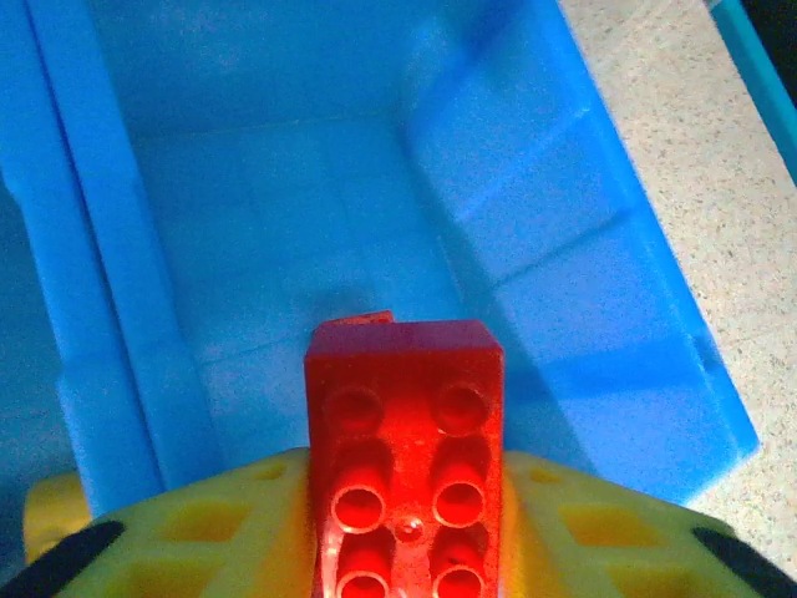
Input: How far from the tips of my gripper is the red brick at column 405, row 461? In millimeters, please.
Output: 16
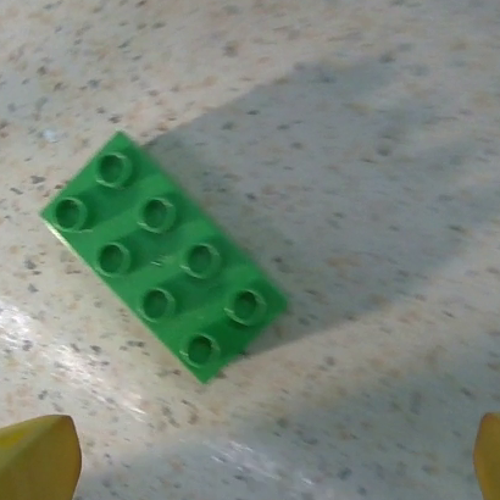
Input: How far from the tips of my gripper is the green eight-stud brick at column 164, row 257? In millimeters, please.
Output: 54
